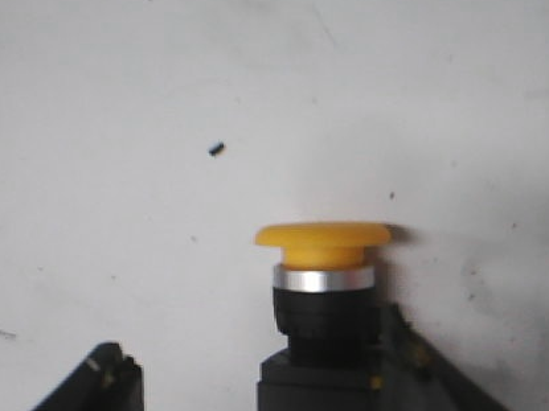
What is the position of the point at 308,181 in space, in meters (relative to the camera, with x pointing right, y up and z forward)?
(0.011, 0.008, 0.211)

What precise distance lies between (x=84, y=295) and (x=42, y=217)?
1.38 inches

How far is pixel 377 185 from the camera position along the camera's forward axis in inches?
7.99

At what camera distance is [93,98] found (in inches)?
9.50

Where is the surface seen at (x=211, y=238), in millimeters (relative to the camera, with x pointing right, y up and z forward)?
(-22, -11, 222)

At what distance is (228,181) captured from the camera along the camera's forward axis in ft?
0.724

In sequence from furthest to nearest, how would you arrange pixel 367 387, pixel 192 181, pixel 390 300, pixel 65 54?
pixel 65 54 → pixel 192 181 → pixel 390 300 → pixel 367 387

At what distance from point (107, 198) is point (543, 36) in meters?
0.152

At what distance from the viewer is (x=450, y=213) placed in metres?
0.195

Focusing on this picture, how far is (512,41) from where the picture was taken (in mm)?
189

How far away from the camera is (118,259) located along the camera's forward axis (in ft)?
0.772

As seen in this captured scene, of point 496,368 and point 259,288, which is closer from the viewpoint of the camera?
point 496,368

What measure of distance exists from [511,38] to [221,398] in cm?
14.4

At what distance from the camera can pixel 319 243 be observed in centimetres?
17.5

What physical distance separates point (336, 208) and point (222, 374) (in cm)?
6.9

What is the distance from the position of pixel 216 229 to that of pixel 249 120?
38 millimetres

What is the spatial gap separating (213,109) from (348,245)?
77mm

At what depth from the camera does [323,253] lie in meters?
0.178

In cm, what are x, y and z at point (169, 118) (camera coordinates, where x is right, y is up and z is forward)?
(-3.7, 3.1, 22.9)

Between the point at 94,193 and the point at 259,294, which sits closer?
the point at 259,294

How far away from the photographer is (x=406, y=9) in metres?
0.200

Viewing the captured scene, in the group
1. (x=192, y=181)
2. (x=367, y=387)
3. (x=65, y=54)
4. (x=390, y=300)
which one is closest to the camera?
(x=367, y=387)

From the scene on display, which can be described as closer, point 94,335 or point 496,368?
point 496,368
